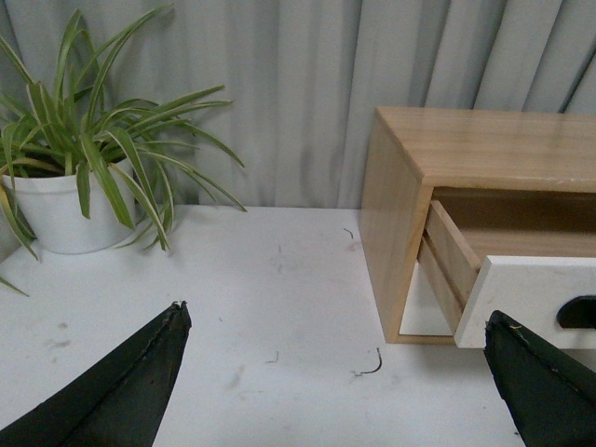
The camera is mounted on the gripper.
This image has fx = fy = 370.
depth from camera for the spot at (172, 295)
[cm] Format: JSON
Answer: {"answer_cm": 48.7}
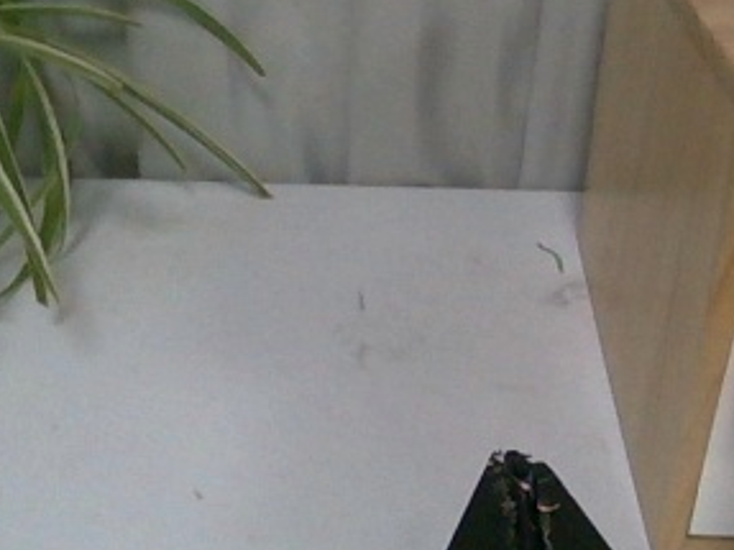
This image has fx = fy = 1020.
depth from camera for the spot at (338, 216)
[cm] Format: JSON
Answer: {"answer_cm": 67.2}
